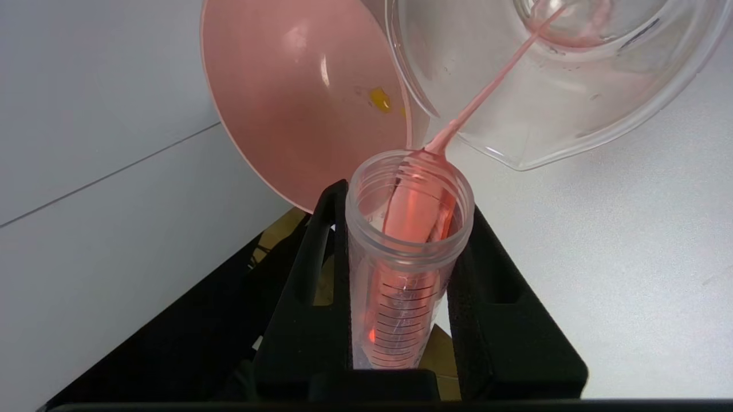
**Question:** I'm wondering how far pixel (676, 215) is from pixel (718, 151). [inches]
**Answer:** 1.5

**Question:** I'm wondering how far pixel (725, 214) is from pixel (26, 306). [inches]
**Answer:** 22.1

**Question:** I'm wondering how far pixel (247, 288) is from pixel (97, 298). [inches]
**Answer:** 34.3

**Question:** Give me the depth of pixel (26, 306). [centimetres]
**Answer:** 37.0

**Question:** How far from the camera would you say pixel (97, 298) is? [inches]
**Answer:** 18.2

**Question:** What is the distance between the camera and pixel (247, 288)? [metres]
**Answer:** 1.311

